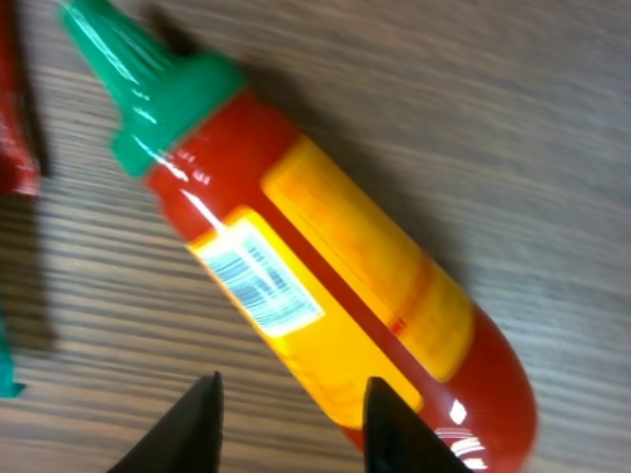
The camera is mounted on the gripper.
In the gripper's frame of reference, is the bottle @ (360,314) up or down from the jaws' axis, and how much? No need to be exact.
4 millimetres up

left or right of the jaws: the bottle @ (360,314)
Right

What is the depth gap between the gripper fingertips and the bottle @ (360,314), along the approach direction only? No need to be exact.
25 millimetres

